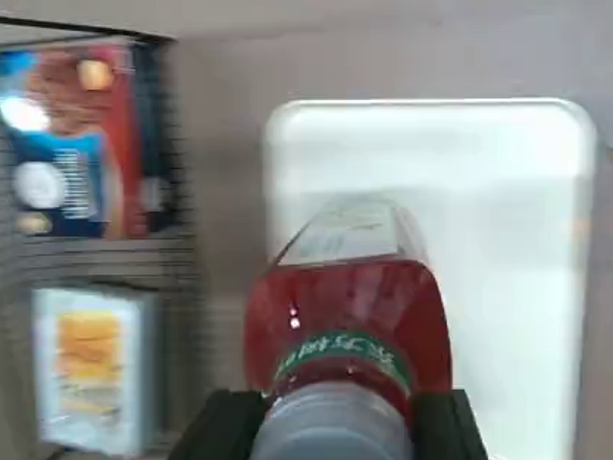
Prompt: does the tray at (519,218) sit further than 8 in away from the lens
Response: Yes

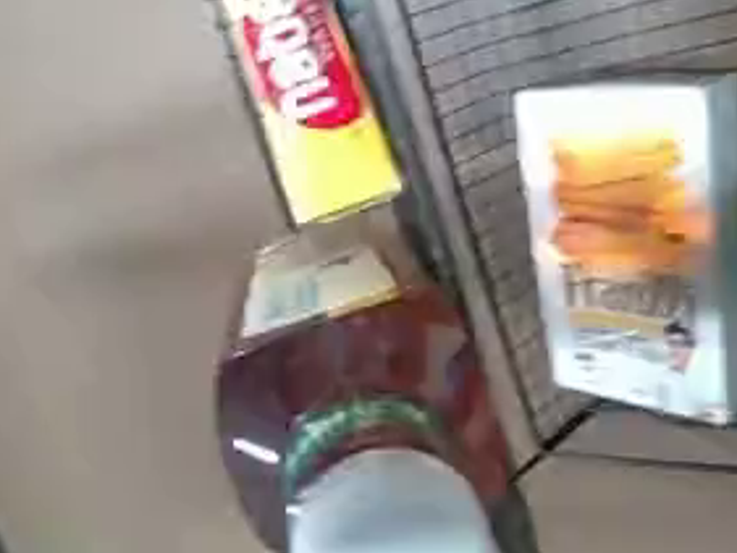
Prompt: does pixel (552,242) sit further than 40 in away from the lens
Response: No

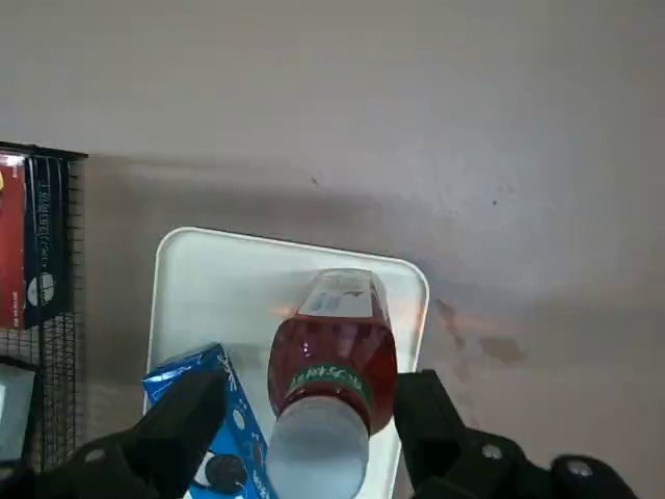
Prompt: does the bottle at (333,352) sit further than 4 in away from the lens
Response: Yes

